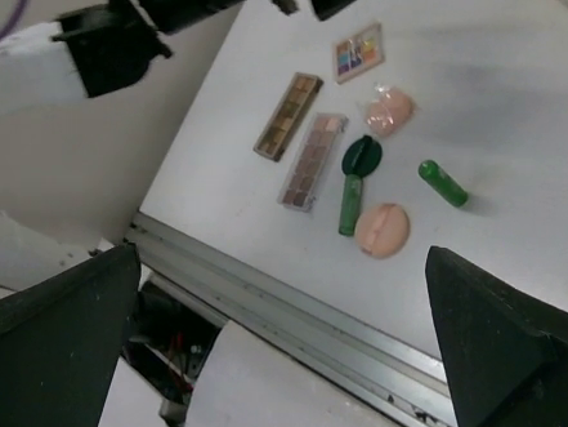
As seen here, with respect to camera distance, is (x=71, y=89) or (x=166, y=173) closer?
(x=71, y=89)

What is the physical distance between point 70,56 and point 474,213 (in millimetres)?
374

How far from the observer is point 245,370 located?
569 millimetres

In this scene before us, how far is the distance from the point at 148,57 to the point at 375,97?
28.6cm

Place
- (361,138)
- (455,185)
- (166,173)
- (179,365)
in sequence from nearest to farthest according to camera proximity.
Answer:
(455,185) < (361,138) < (179,365) < (166,173)

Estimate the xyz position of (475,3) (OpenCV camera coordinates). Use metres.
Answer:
(0.217, -0.238, 0.553)

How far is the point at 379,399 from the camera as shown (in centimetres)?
46.5

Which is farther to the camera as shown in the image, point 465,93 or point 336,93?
point 336,93

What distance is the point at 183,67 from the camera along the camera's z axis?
93.3cm

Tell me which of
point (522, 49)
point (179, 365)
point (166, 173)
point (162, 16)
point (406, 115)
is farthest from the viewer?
point (166, 173)

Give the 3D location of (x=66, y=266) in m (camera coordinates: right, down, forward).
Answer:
(-0.234, 0.057, 0.552)

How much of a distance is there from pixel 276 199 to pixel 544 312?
1.855ft

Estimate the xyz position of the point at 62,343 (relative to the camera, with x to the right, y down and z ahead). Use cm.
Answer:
(-4.6, 2.7, 10.6)

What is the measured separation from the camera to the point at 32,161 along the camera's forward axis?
813 millimetres

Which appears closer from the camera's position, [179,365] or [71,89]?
[71,89]

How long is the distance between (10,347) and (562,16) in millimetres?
545

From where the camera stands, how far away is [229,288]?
2.143 ft

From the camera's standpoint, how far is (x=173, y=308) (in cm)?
66.7

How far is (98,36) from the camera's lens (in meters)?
0.401

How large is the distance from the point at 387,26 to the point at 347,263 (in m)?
0.316

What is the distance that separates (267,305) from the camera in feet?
1.968

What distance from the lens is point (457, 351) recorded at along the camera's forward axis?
120 mm

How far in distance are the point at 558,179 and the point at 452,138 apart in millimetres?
117
